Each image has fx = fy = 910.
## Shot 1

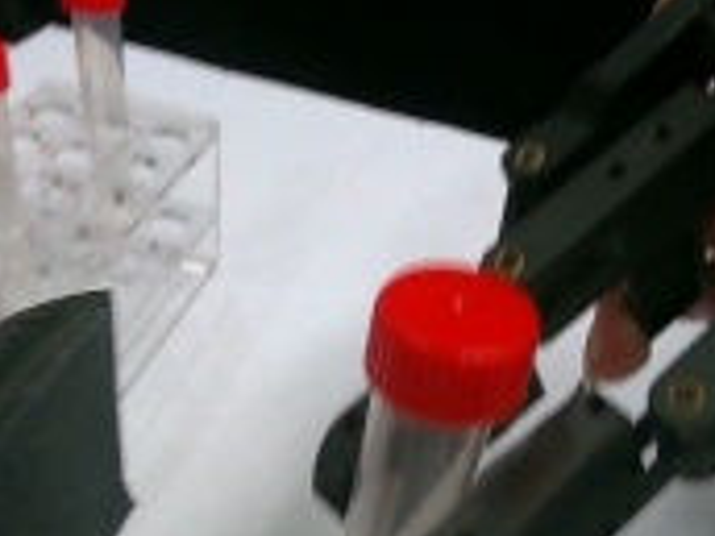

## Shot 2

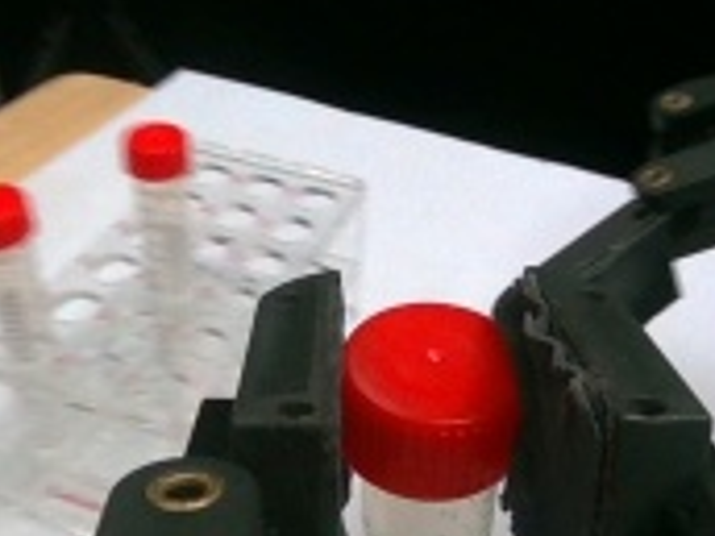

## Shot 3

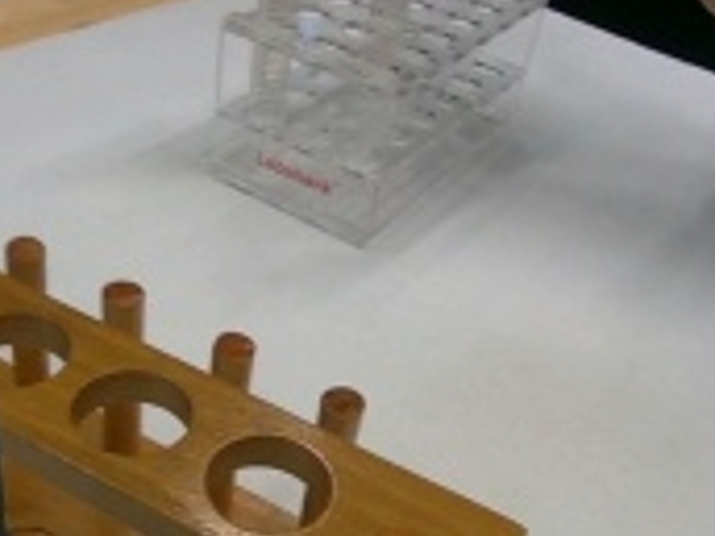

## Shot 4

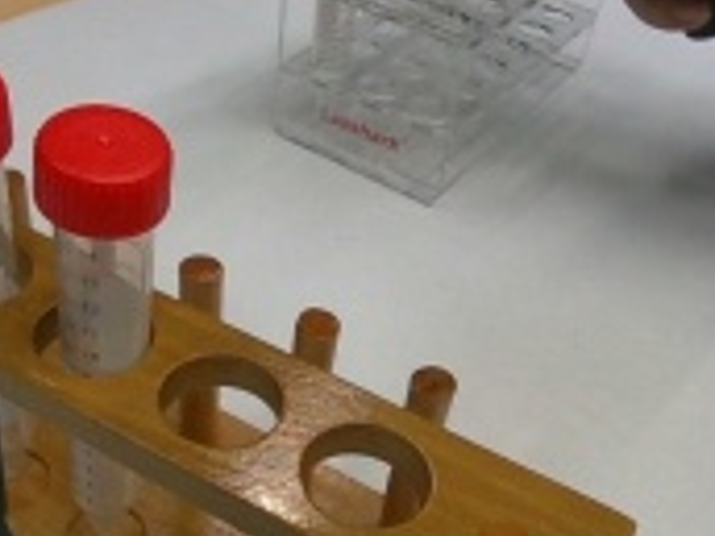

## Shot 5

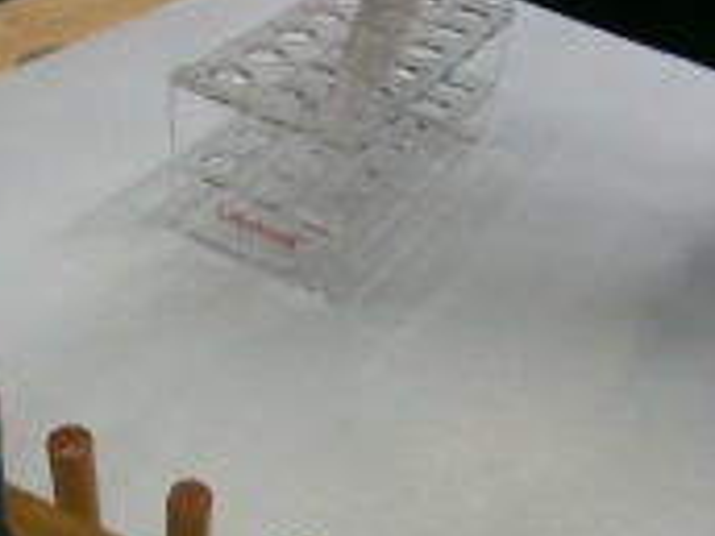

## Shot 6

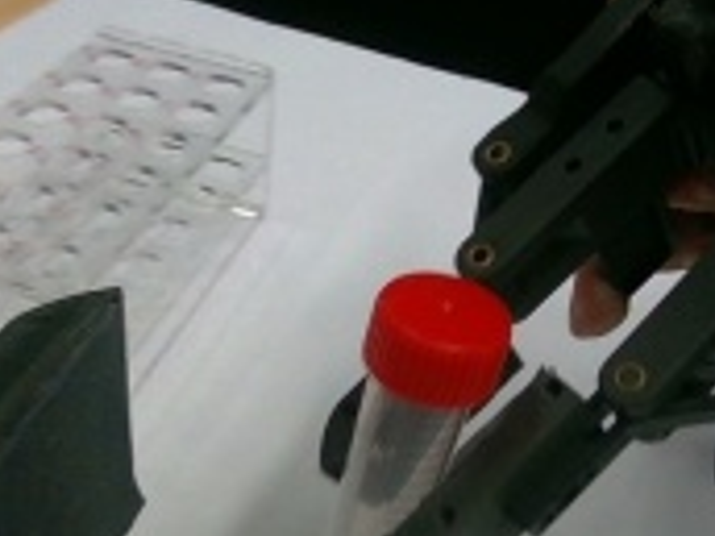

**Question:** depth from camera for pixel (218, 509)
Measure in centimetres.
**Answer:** 28.6 cm.

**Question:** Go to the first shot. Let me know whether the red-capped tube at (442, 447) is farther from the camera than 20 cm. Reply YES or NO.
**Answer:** NO.

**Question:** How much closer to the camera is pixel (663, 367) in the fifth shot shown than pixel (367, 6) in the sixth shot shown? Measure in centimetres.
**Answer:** 76.1 cm.

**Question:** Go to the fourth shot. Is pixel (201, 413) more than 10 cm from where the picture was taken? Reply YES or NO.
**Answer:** YES.

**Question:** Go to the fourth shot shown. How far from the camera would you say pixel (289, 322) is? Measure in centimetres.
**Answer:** 30.6 cm.

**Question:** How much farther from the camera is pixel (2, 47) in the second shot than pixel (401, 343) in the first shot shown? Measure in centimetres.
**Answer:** 138.1 cm.

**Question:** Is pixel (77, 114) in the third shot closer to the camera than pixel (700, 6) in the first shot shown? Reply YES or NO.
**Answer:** NO.

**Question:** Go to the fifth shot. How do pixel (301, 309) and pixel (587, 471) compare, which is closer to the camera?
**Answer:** Pixel (587, 471).

